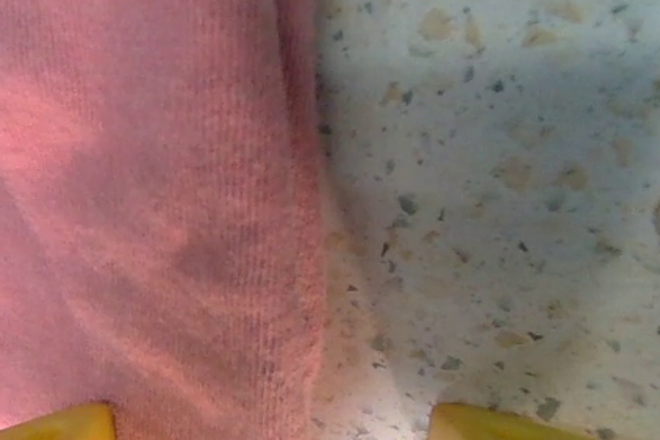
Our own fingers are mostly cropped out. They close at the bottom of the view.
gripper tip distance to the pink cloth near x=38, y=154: 5.3cm.
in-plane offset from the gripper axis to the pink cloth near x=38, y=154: 3.1cm left, 4.3cm up.
